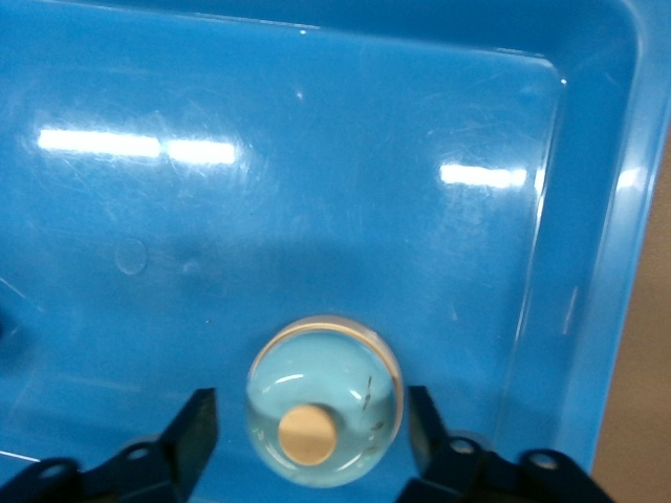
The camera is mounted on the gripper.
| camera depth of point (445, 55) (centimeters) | 16 |
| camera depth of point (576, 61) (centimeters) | 15 |
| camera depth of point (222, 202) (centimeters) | 18 |
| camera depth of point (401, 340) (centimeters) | 17 |
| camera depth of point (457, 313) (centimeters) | 17 |
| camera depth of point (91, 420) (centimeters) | 19 |
